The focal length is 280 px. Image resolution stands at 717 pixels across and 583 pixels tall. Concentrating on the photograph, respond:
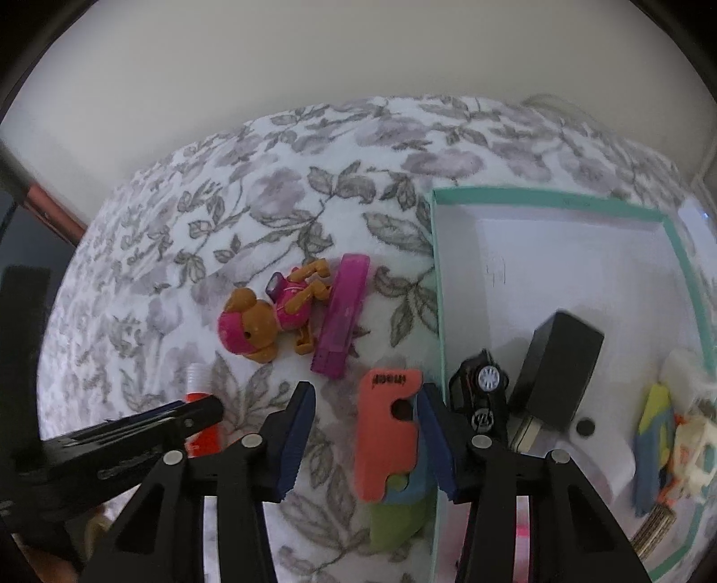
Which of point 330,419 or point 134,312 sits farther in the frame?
point 134,312

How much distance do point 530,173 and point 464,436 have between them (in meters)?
0.225

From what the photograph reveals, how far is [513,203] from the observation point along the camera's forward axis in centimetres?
15.8

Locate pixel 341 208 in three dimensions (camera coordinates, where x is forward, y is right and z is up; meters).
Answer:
(0.206, -0.017, 0.085)

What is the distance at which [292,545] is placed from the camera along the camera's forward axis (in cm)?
12.5

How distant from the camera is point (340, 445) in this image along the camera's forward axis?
0.146 meters

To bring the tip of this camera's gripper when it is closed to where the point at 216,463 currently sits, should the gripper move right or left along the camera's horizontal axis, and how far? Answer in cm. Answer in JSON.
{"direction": "left", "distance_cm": 4.6}

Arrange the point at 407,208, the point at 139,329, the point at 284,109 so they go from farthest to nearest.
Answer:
1. the point at 284,109
2. the point at 139,329
3. the point at 407,208

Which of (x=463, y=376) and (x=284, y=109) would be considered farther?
(x=284, y=109)

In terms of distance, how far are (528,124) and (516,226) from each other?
0.560 ft

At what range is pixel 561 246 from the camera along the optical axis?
0.504ft

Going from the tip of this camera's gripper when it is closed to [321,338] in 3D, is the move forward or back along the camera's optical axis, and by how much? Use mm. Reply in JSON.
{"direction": "forward", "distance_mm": 32}

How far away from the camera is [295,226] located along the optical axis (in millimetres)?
211

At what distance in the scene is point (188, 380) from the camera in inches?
6.47

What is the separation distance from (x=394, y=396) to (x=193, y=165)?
43.6cm

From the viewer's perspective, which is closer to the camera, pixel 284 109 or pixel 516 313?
pixel 516 313

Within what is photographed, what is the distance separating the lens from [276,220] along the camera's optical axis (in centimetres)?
21.9

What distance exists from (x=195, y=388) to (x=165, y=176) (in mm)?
421

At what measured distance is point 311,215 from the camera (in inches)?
8.32

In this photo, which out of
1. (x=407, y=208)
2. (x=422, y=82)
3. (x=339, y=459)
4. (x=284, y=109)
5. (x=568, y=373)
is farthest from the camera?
(x=284, y=109)

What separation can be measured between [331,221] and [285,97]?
295mm

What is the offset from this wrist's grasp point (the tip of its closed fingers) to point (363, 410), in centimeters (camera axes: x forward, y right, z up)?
(0.4, -0.1, -1.1)

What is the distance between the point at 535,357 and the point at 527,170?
0.576ft

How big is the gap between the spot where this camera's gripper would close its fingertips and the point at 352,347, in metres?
0.041

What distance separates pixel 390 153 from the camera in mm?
221

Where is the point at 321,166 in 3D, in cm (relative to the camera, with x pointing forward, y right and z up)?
(23.5, -4.0, 14.3)

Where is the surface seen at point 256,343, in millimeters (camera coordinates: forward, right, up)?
(155, -63, -16)
